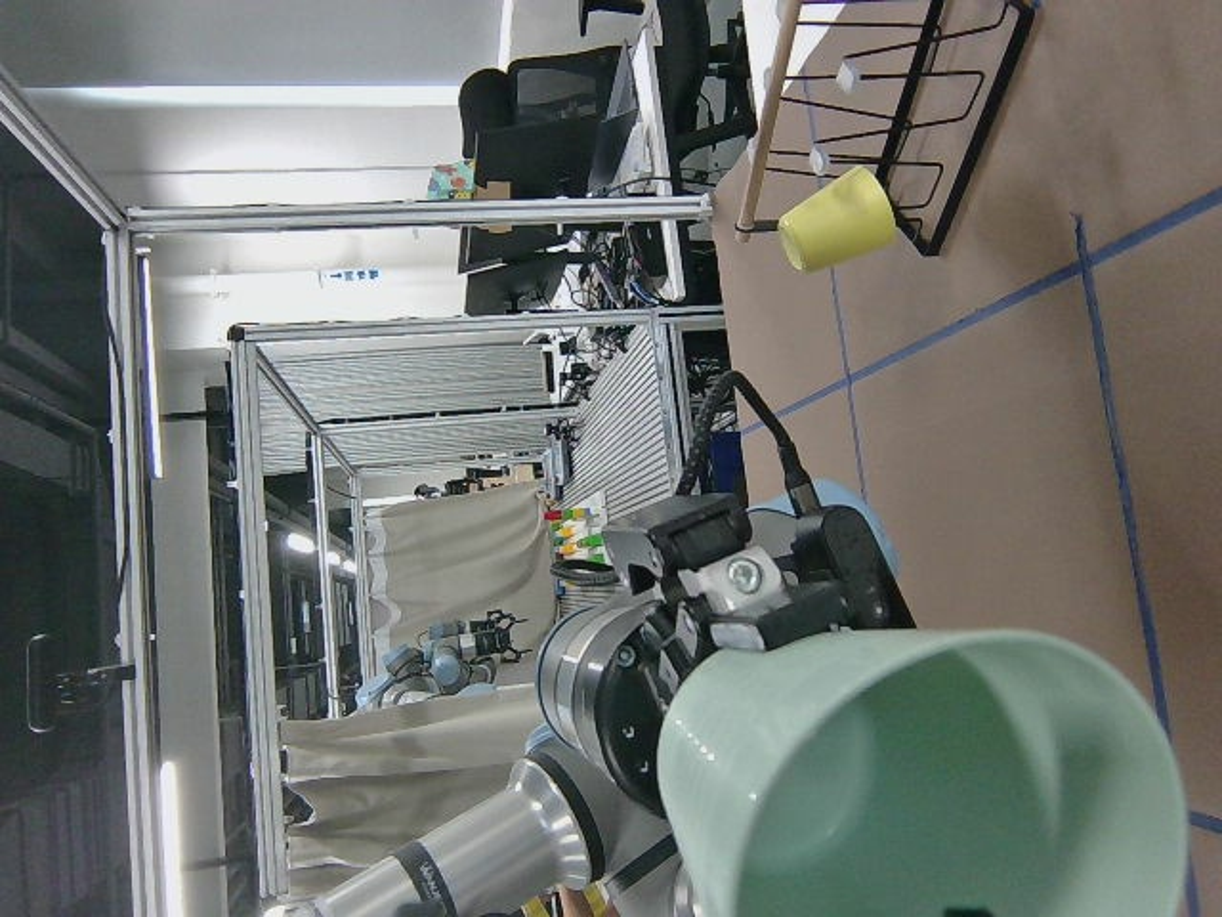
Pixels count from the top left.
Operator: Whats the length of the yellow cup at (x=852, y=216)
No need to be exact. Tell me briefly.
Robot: Maybe 0.10 m.
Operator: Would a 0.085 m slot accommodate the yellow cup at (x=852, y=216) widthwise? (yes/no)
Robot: yes
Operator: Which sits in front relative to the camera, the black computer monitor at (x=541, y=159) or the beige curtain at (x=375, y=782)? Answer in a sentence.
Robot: The beige curtain is in front.
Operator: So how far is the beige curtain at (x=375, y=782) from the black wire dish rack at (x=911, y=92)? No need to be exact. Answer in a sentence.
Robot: My estimate is 1.67 m.
